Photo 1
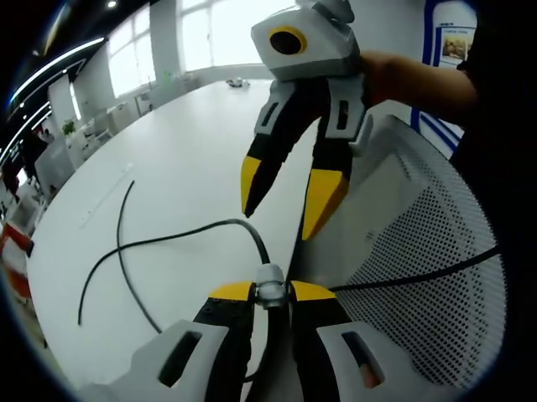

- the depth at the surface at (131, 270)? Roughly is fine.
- About 243 mm.
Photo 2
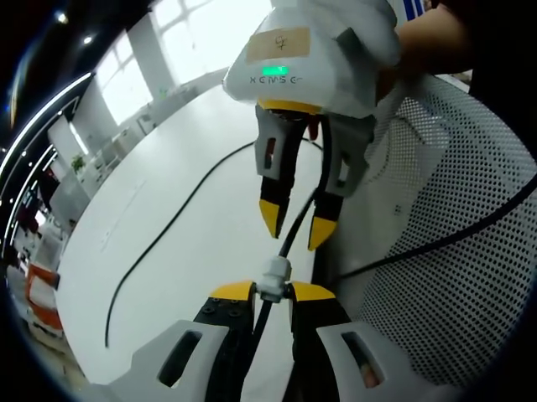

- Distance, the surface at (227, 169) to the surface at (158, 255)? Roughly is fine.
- About 253 mm.
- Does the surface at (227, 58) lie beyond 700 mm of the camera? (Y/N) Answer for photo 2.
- Y.
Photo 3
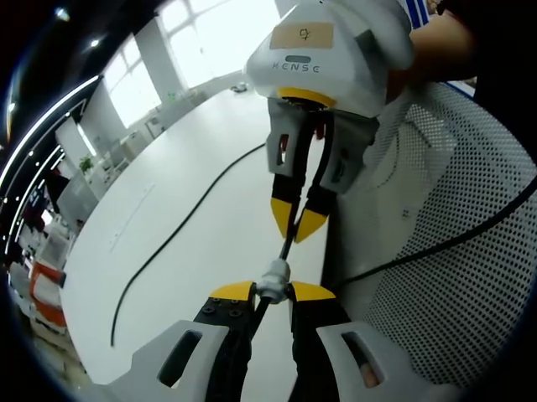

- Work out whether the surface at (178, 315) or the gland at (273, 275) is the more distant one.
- The surface at (178, 315).
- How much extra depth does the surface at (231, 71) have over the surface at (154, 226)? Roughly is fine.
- About 1489 mm.
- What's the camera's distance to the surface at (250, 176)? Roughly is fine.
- About 405 mm.
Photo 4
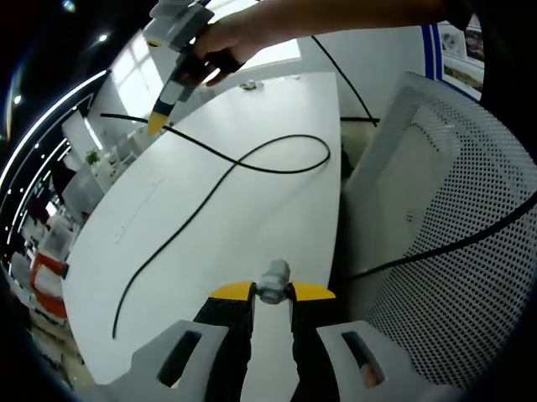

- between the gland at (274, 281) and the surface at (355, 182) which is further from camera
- The surface at (355, 182).
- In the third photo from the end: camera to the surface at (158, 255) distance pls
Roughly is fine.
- About 289 mm.
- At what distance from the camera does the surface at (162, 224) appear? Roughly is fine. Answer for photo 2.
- About 344 mm.
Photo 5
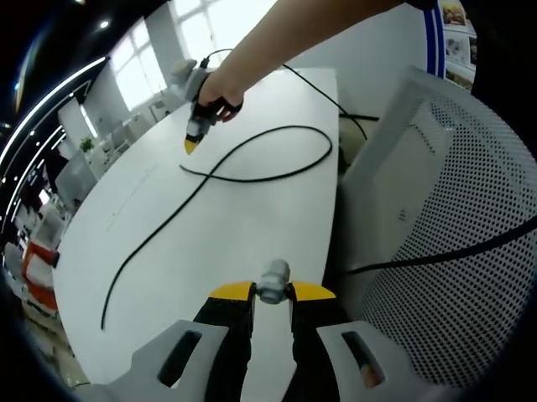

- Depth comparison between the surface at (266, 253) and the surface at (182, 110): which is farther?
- The surface at (182, 110).
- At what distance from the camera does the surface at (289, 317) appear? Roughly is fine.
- About 183 mm.
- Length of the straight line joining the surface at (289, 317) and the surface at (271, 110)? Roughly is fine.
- About 654 mm.
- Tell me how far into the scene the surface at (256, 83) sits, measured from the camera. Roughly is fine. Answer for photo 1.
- About 1325 mm.
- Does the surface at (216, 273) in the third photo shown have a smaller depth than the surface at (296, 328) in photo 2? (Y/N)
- N.
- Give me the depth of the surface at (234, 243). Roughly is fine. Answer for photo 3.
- About 291 mm.
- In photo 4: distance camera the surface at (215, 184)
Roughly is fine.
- About 429 mm.
